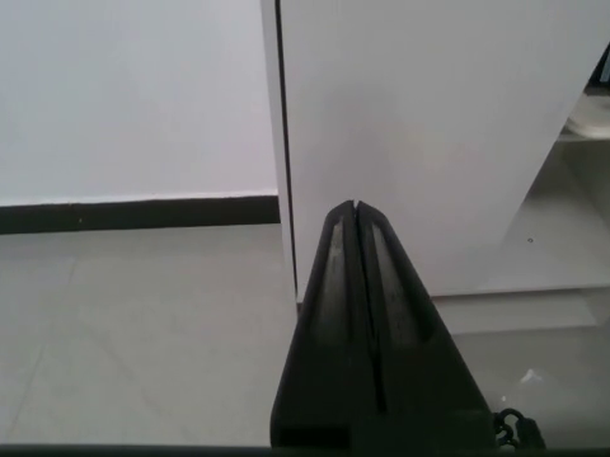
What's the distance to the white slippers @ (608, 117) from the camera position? I'd say 34.4 centimetres.
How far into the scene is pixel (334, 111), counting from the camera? Pixel (334, 111) sits about 28.8 centimetres away.
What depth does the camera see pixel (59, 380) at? 55.7 centimetres, roughly.
